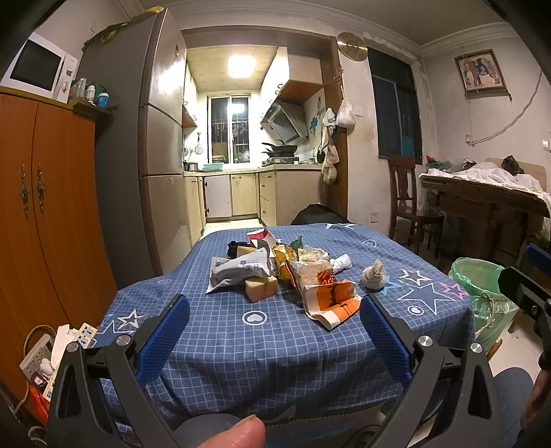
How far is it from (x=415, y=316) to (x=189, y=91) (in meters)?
3.409

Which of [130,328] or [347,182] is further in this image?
[347,182]

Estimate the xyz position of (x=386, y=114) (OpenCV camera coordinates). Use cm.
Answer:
(115.9, -126.5, 171.7)

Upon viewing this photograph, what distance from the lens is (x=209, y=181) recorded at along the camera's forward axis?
10.657 ft

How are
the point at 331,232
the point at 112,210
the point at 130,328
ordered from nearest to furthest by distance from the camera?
the point at 130,328, the point at 331,232, the point at 112,210

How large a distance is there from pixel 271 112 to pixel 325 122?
1318 mm

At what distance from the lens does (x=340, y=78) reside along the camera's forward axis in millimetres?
1486

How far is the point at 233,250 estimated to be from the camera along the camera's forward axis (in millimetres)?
521

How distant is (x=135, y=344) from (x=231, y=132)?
410.6 centimetres

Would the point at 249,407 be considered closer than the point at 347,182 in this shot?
Yes

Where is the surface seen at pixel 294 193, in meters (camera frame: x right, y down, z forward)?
(0.189, -0.408, 1.967)

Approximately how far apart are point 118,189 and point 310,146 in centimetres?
212.0

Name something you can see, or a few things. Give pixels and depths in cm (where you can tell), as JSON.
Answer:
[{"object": "blue checked star cloth", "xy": [269, 348], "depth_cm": 26.6}, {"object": "orange wooden cupboard", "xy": [45, 214]}, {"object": "crumpled grey tissue wad", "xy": [374, 275], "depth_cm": 37.3}, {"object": "grey foil bag", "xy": [239, 271], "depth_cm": 39.9}, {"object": "green-lined bin", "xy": [482, 293]}, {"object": "grey fridge", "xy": [138, 138], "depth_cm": 77.4}]

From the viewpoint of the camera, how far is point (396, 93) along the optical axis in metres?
1.694

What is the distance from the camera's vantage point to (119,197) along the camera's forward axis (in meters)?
0.814

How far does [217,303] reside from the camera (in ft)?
1.220

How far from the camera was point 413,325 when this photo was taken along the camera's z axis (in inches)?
10.65

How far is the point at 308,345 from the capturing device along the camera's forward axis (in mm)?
267
